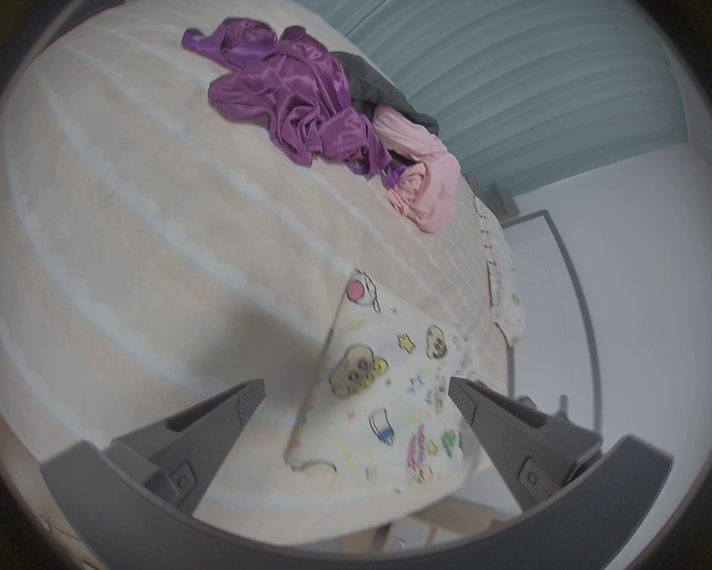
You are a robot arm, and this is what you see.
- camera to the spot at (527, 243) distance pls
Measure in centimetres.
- 99.7 centimetres
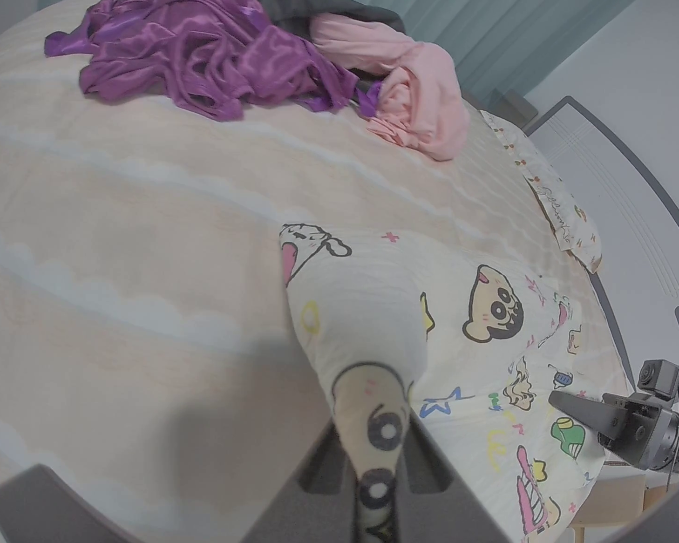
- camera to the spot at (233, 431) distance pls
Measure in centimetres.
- 8.3 centimetres
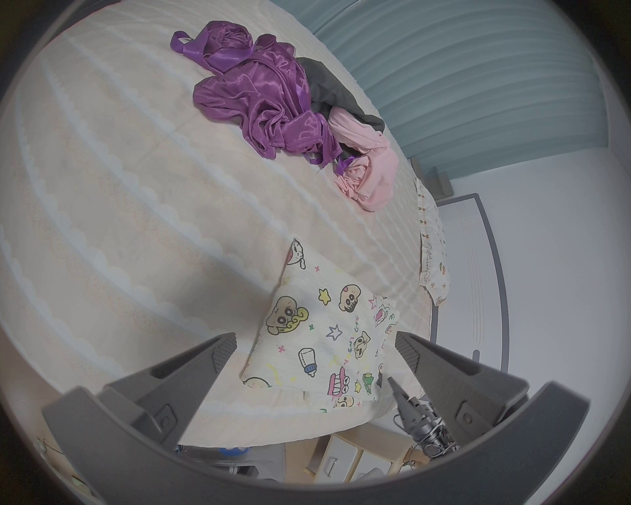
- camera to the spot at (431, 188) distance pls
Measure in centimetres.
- 129.3 centimetres
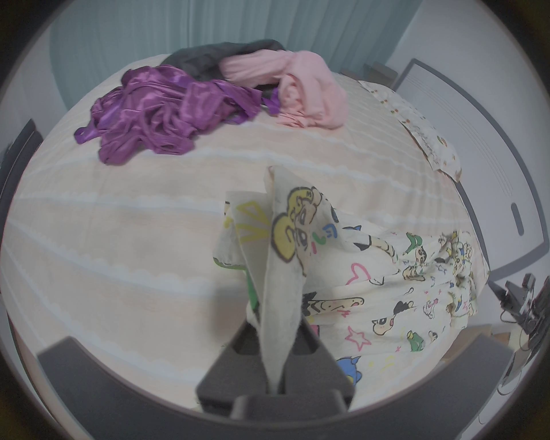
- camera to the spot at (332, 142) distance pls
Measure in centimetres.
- 23.4 centimetres
